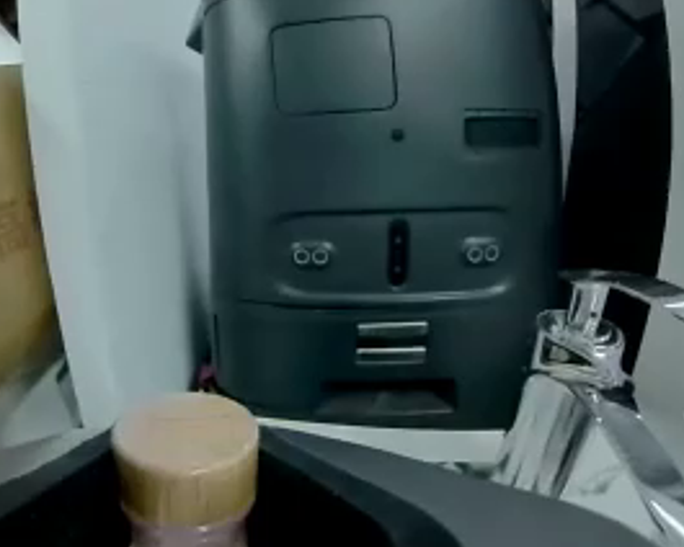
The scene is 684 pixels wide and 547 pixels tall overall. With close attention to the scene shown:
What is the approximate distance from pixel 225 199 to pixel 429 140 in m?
0.296

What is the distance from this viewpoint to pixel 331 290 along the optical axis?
0.565m

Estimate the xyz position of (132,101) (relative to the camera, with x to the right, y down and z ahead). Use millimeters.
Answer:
(-341, -297, 560)

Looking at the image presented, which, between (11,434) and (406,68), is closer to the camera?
(406,68)

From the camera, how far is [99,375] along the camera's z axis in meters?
0.533

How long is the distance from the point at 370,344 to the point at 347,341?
0.110ft

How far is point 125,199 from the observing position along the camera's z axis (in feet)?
1.811

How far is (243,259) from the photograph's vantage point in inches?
22.21

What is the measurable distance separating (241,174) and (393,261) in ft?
0.801

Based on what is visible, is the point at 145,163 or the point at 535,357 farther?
the point at 145,163

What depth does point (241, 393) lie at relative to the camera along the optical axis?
0.637m

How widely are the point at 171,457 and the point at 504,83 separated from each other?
0.581 metres

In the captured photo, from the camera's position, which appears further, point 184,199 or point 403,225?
point 184,199

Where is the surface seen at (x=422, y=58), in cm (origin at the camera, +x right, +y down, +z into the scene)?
(11.7, -27.2, 48.6)

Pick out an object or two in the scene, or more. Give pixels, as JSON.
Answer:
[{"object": "faucet", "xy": [620, 406]}]

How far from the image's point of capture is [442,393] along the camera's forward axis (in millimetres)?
630

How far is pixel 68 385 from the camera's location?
78.7 cm

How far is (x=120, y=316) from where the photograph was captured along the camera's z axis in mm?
546
